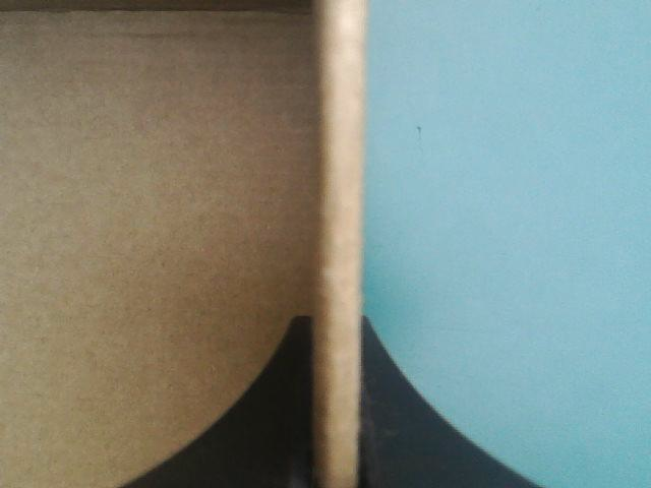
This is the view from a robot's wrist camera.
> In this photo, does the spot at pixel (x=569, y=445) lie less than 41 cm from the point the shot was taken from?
yes
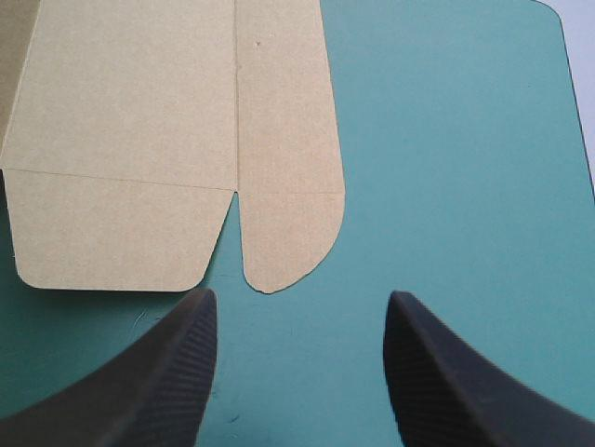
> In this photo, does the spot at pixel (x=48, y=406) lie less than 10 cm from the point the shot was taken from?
yes
